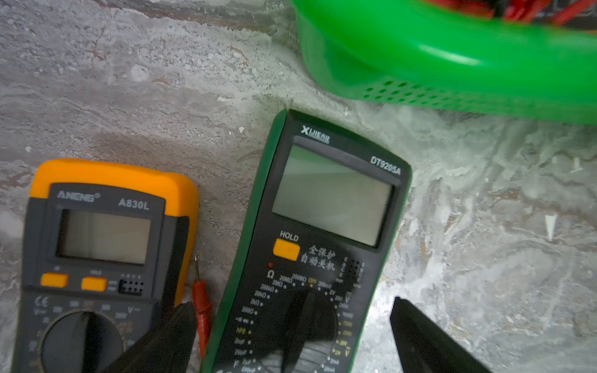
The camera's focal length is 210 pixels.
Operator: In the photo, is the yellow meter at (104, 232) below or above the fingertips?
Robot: Above.
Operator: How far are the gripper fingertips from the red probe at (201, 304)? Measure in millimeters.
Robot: 61 millimeters.
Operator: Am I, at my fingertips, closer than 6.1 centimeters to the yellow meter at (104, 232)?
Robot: No.
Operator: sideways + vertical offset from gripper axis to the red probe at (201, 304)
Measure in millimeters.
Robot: Left by 53 millimeters; down by 23 millimeters.
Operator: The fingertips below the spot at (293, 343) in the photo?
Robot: No.
